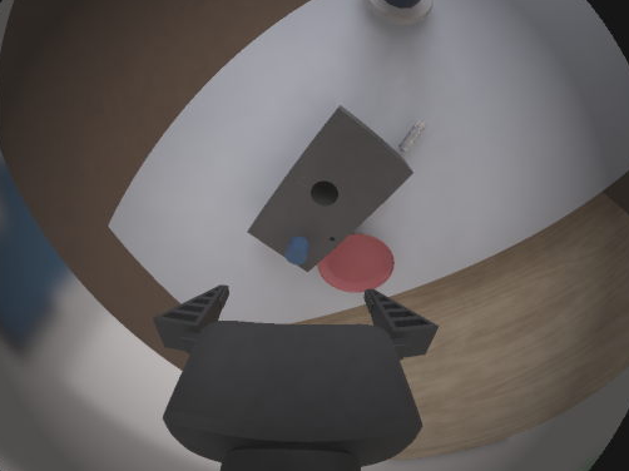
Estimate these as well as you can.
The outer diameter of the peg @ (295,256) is 29 mm.
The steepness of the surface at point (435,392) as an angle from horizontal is 90 deg.
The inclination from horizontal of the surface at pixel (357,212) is 0 deg.
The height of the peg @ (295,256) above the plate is 27 mm.
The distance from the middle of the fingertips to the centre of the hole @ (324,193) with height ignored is 15 mm.
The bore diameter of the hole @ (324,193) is 34 mm.
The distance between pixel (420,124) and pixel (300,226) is 214 mm.
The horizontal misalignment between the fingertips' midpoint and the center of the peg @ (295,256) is 74 mm.
